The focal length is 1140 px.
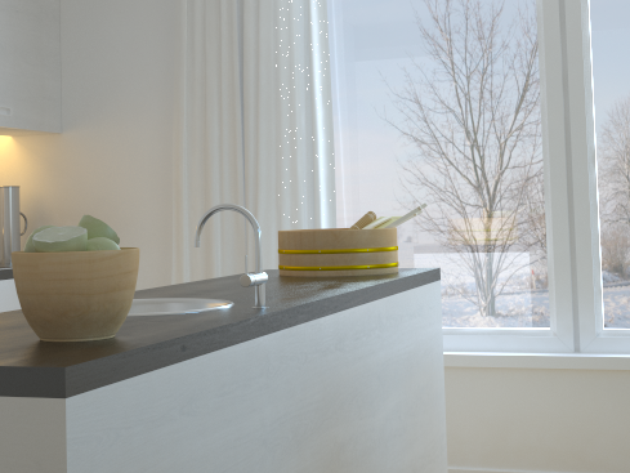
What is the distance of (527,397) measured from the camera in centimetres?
472

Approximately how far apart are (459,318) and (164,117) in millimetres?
1599

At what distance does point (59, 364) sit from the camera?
4.98ft

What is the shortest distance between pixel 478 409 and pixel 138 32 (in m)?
2.26

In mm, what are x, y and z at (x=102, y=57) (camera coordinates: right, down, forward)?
(-997, -839, 5267)

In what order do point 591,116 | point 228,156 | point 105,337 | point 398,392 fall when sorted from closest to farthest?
point 105,337, point 398,392, point 591,116, point 228,156

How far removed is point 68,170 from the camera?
5339 mm

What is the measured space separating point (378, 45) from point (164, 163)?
3.65 ft

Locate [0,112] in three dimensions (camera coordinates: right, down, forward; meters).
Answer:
(-1.37, -0.54, 4.88)

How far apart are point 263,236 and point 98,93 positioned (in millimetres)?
1097

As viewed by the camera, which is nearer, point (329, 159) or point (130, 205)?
point (329, 159)

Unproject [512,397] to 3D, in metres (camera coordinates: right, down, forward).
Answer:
(0.80, 0.65, 4.74)

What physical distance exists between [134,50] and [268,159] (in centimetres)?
87

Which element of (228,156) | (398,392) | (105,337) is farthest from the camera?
(228,156)

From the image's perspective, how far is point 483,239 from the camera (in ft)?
15.9

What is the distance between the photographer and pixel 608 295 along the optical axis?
15.4 ft

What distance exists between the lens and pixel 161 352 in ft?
5.77

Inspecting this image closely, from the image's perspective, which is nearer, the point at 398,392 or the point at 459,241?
the point at 398,392

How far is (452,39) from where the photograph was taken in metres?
4.86

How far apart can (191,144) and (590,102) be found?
1.73 metres

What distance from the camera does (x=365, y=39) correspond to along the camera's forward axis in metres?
4.98

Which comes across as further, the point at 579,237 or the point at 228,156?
the point at 228,156

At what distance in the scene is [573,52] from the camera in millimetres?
4674
